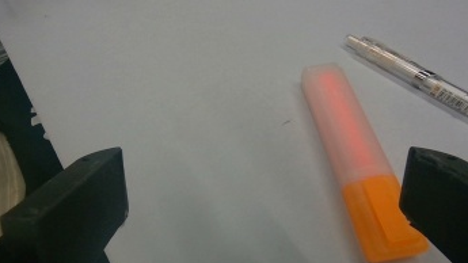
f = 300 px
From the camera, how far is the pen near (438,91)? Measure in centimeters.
18.0 centimeters
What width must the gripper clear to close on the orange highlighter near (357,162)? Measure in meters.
0.028 meters
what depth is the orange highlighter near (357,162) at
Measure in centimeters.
14.9 centimeters
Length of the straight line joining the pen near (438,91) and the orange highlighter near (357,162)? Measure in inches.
3.2 inches
